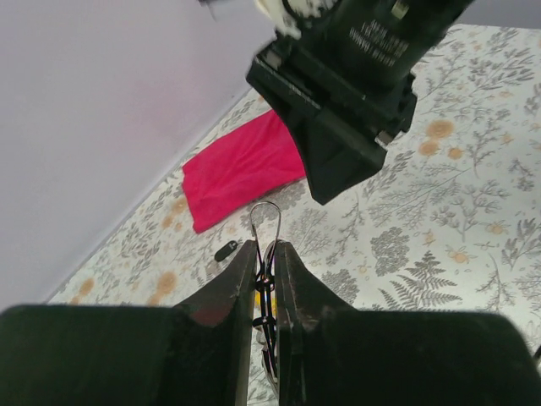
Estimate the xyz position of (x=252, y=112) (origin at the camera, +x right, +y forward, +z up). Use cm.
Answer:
(-4.7, 75.7, 21.7)

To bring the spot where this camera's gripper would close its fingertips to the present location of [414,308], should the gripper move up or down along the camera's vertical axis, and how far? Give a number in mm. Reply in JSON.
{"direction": "down", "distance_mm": 106}

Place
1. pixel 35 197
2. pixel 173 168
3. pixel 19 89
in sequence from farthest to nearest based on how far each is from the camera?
pixel 173 168 > pixel 35 197 > pixel 19 89

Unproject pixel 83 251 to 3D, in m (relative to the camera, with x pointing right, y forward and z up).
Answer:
(-0.435, 0.749, -0.102)

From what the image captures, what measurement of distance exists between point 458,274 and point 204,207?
0.430m

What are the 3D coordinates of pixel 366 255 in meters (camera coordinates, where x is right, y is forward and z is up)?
(0.133, 0.465, -0.067)

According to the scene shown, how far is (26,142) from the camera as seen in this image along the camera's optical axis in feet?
1.934

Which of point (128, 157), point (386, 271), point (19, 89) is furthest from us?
point (128, 157)

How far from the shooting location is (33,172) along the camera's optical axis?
2.027ft

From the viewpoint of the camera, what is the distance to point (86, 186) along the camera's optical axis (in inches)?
27.26

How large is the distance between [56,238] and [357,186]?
0.635 meters

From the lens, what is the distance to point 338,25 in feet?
0.589

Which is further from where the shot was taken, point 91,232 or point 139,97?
point 91,232

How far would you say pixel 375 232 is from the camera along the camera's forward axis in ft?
1.564

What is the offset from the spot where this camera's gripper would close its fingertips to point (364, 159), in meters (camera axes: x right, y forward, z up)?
(0.060, 0.051, 0.048)

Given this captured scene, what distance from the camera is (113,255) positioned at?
0.704m

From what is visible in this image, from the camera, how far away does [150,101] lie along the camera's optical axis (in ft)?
2.297

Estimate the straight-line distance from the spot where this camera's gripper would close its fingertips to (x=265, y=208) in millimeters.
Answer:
440

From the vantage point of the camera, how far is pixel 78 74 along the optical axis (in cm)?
59.3

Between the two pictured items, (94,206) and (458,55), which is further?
(94,206)

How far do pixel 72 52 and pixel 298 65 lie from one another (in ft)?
1.858

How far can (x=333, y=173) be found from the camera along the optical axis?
235 mm

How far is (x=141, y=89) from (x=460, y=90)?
23.64 inches

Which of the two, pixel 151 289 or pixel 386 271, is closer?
pixel 386 271

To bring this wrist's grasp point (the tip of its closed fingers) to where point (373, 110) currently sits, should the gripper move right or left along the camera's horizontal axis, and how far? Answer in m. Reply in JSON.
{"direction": "right", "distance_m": 0.061}

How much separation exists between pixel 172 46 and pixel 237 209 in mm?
370

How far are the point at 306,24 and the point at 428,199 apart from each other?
356 mm
